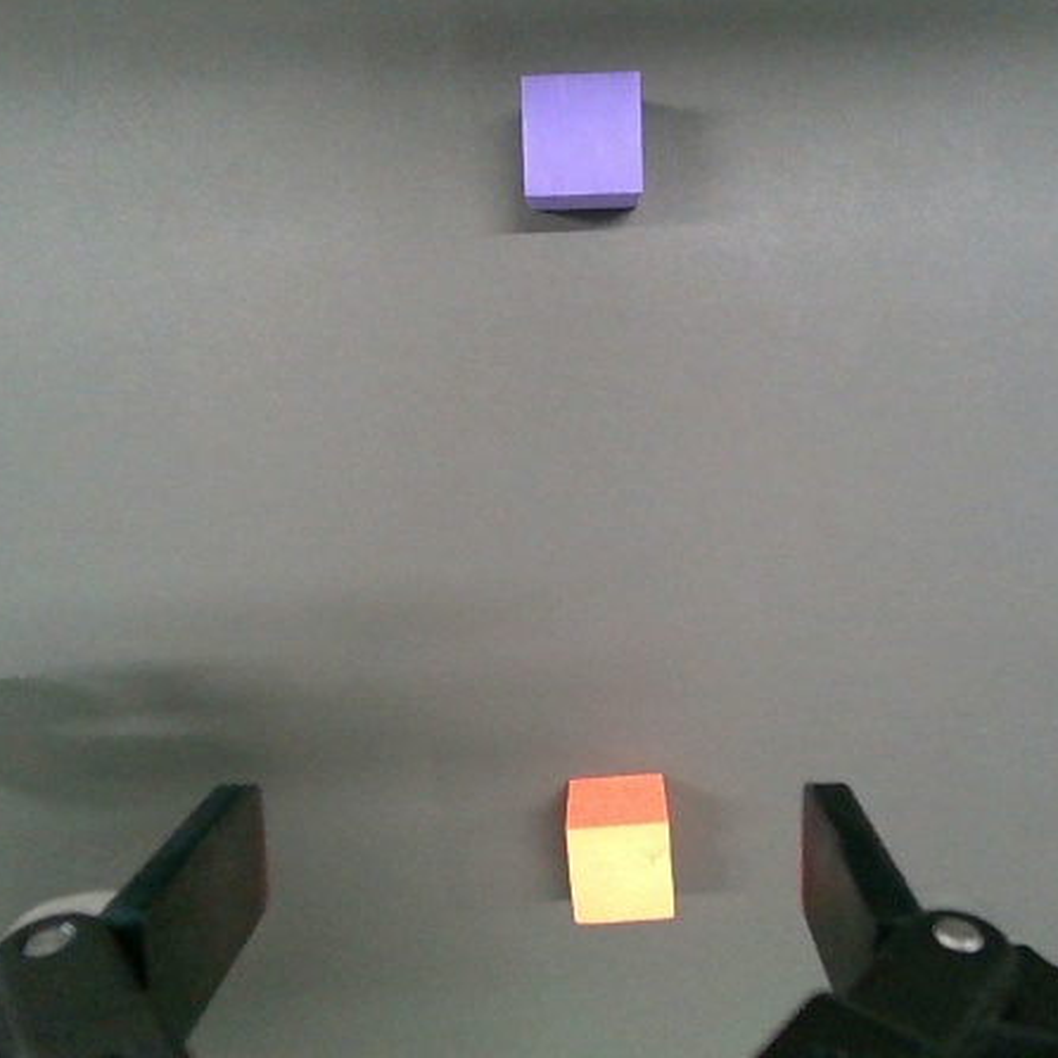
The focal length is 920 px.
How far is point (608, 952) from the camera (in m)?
0.610
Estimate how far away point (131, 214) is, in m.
0.537
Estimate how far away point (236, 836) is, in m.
0.143
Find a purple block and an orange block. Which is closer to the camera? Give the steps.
Purple block: pixel (582, 119), depth ≈ 47.1 cm
Orange block: pixel (620, 814), depth ≈ 54.1 cm
Comparison: 47.1 < 54.1
Closer: purple block
